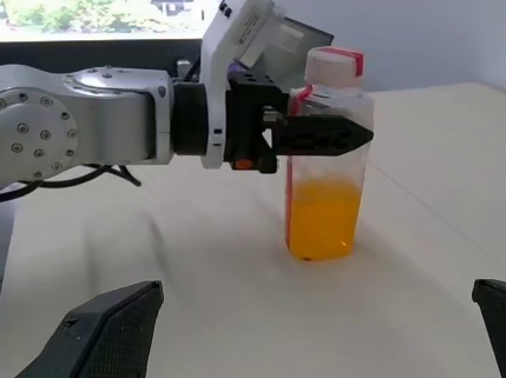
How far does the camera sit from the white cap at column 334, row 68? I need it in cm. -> Maybe 30 centimetres.
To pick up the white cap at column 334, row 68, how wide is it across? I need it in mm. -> Approximately 37 millimetres.
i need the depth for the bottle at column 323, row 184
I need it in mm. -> Close to 335 millimetres.
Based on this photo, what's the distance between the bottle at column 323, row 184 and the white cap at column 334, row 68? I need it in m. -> Roughly 0.08 metres.
